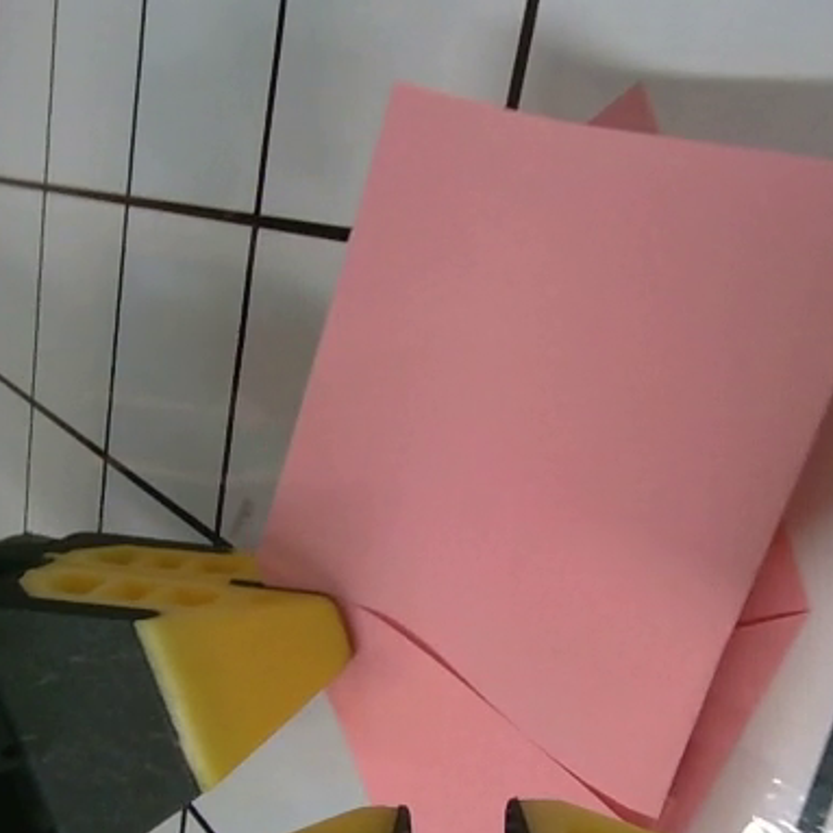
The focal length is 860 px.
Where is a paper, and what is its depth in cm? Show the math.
Location: (594, 327)
Edges: (449, 663), (655, 137)
Size in pixels = √((655 - 449)² + (663 - 137)²) = 565 px
Physical size ≈ 9.5 cm
Distance = focal length × physical size / size in pixels = 860 × 9.5 / 565 = 14.5 cm
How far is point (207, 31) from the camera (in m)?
0.271
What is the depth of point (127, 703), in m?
0.155
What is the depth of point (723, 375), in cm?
12.8
